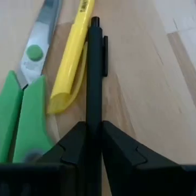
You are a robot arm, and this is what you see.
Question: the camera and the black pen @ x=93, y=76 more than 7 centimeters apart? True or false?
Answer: True.

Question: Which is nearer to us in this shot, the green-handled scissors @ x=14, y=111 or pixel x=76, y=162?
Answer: Pixel x=76, y=162.

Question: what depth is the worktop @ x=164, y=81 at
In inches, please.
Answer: ~4.3 inches.

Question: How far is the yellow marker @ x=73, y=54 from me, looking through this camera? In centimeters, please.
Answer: ~10.4 centimeters.

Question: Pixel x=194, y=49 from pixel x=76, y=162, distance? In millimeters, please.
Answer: ~100 millimeters.

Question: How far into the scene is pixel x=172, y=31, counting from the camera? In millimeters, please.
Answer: ~115 millimeters.

